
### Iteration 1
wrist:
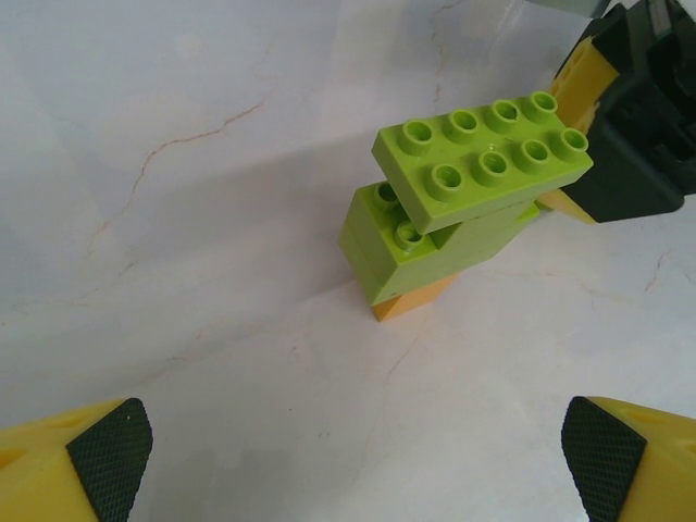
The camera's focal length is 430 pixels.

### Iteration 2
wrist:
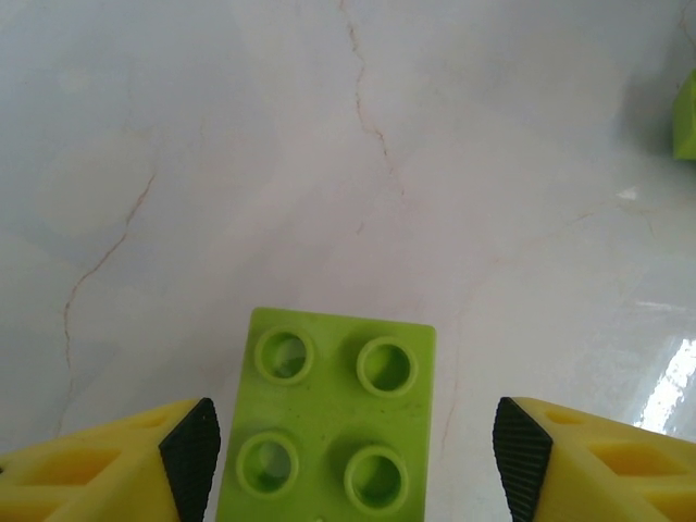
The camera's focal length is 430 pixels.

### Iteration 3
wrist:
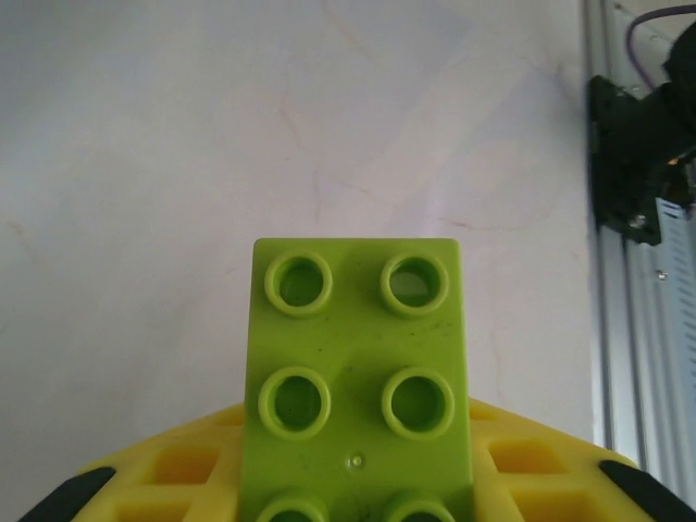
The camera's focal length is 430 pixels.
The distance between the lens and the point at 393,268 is 6.1 cm.
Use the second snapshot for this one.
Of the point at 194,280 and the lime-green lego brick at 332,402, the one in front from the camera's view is the lime-green lego brick at 332,402.
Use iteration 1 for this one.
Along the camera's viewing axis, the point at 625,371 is 22.1 cm out.
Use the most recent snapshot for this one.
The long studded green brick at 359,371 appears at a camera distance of 5.9 cm.
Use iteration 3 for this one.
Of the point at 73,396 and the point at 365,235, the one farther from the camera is the point at 365,235.
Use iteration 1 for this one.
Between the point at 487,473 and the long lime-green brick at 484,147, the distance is 14.1 cm.
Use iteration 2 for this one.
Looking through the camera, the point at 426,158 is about 19.6 cm away.
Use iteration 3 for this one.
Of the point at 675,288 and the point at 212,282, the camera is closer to the point at 212,282.
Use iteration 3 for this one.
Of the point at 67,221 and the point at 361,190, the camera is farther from the point at 361,190.
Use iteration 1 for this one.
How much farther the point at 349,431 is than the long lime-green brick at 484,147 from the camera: 5.5 cm.
